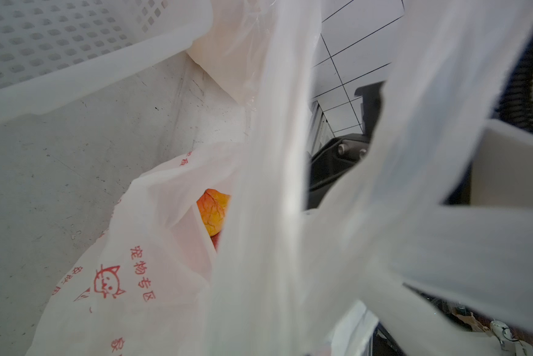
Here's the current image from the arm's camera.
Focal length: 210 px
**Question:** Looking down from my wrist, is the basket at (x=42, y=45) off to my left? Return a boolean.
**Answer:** True

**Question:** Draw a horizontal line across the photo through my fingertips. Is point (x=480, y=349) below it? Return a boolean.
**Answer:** True

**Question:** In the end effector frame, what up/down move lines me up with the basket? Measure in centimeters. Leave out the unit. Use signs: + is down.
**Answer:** -10.1

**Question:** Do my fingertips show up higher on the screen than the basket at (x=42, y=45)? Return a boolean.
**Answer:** False

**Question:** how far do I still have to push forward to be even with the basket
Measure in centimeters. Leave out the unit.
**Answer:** 16.3

